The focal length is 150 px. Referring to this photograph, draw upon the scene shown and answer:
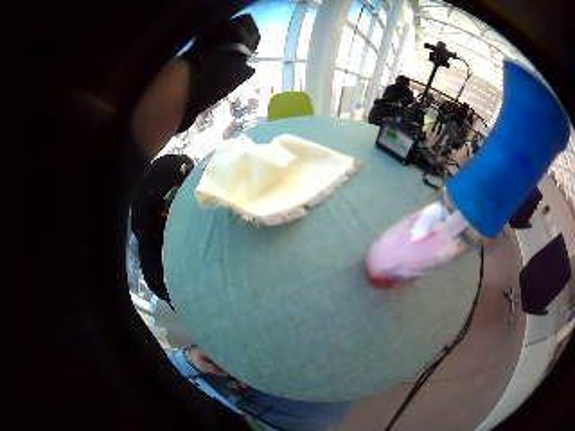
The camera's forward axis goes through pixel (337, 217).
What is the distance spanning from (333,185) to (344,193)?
2.5 centimetres

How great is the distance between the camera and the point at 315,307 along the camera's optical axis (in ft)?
0.513

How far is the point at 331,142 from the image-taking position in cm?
40.8

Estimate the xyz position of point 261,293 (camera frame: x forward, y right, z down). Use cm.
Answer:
(15.3, -9.5, 9.6)

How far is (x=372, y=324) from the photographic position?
0.151 metres

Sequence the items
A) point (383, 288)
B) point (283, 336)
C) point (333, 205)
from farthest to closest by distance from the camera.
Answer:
point (333, 205), point (383, 288), point (283, 336)

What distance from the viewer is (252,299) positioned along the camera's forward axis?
0.147 metres

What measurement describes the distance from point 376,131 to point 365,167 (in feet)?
1.056

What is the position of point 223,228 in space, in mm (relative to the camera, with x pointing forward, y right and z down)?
(196, -187, 19)

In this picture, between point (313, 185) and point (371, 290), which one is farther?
point (313, 185)

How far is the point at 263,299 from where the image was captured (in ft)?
0.493

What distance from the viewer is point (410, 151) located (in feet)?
1.152

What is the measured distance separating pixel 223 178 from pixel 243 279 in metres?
0.175

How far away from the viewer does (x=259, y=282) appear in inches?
6.33

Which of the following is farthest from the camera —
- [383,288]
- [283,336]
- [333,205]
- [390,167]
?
[390,167]

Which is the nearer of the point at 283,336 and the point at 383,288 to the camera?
the point at 283,336

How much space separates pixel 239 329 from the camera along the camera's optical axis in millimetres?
120

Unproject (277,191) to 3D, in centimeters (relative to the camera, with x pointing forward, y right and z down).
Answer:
(24.7, -10.6, -4.6)

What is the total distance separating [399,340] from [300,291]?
0.485 feet

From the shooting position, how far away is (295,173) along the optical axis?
0.924 ft

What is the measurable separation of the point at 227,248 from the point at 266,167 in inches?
6.01

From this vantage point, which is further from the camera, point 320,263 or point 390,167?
point 390,167

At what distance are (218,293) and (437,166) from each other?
62.0 cm
